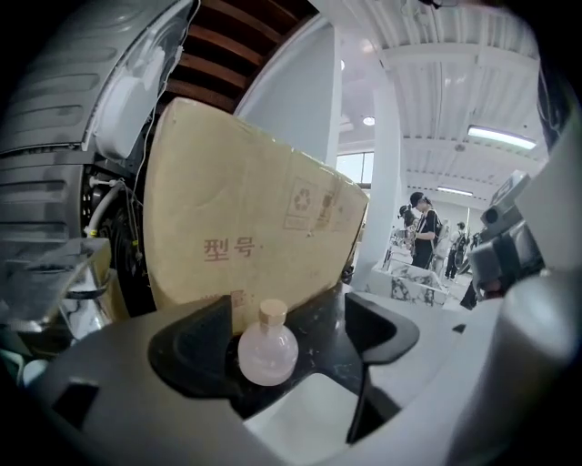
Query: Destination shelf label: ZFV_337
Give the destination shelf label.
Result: The destination shelf label is ZFV_337.
Query: Between the point at (x=327, y=217) and the bottle at (x=267, y=350), which is at greater depth?
Result: the point at (x=327, y=217)
Query: Looking at this photo, would you say the point at (x=286, y=182) is nearer to the camera than the point at (x=275, y=291)? Return a boolean.
Result: true
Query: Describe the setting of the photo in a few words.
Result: A bright indoor workspace with people in the background.
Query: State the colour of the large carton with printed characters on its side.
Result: The large carton is tan.
Query: Is it the case that the cardboard box at (x=245, y=227) is closer to the camera than the point at (x=392, y=139)? Return a boolean.
Result: true
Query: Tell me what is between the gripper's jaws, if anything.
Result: A small, round bottle with a stopper is between the jaws.
